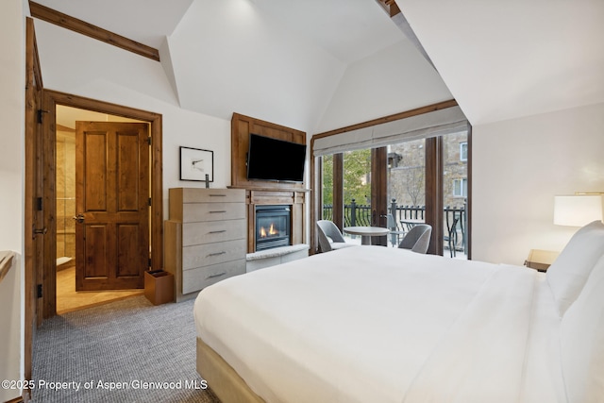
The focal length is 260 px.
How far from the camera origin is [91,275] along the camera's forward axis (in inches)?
128

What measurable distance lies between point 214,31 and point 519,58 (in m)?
3.02

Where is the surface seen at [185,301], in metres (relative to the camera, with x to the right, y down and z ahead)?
(-1.33, 1.14, 2.96)

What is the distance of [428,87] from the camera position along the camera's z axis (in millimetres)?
3480

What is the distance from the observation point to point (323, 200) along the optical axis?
16.9 ft

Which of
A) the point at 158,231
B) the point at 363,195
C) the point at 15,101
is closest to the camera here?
the point at 15,101

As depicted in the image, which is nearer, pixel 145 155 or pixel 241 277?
pixel 241 277

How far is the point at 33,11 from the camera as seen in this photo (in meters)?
2.34

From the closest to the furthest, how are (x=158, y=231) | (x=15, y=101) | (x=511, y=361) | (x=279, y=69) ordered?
(x=511, y=361)
(x=15, y=101)
(x=158, y=231)
(x=279, y=69)

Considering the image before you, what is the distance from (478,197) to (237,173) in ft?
10.4

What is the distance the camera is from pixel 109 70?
2803 mm

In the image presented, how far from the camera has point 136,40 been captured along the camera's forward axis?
2883 mm

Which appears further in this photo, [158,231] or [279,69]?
[279,69]

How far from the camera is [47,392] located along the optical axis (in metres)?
1.57

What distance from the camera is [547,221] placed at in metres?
2.53

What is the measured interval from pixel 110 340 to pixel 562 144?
4.36 meters

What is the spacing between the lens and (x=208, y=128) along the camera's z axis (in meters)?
3.65

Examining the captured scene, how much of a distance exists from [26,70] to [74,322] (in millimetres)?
2135

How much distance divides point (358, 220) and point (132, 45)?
3967 mm

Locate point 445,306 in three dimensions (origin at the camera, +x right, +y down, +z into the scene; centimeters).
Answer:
(66, 48, 119)

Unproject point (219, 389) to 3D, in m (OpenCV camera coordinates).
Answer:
(-0.42, 0.94, 1.30)

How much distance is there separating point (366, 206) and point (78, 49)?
4.16 metres

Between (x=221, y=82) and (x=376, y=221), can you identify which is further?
(x=376, y=221)
